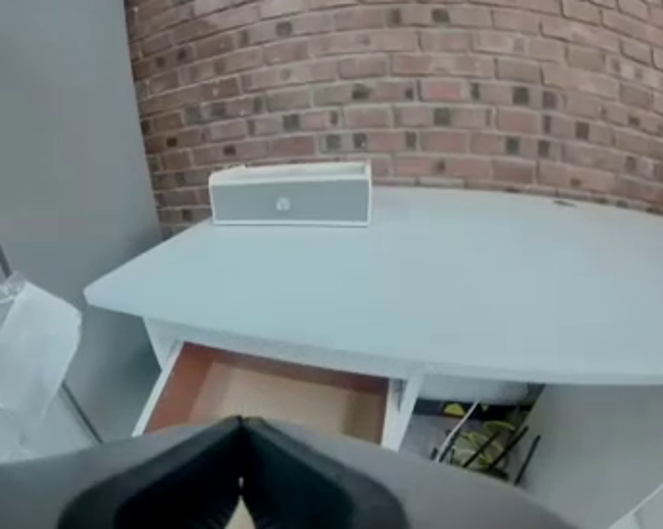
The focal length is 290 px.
excess range of the drawer at (273, 394) relative to the small bag at (22, 340) (cm) = 29.9
distance from camera to the tabletop at (476, 288) (cm) = 27.1
the small bag at (22, 340)–the drawer at (273, 394) distance (cm) = 34.9
the spot at pixel (484, 435)/the spot at pixel (356, 421) closer to camera = spot at pixel (356, 421)
closer one (the spot at pixel (248, 35), the spot at pixel (55, 134)) = spot at pixel (55, 134)
farther target (the spot at pixel (323, 458), the spot at pixel (339, 55)) = spot at pixel (339, 55)
the spot at pixel (248, 35) ↔ the tabletop at (476, 288) distance (cm) = 75.5
depth of the spot at pixel (130, 344) (cm) = 65.6
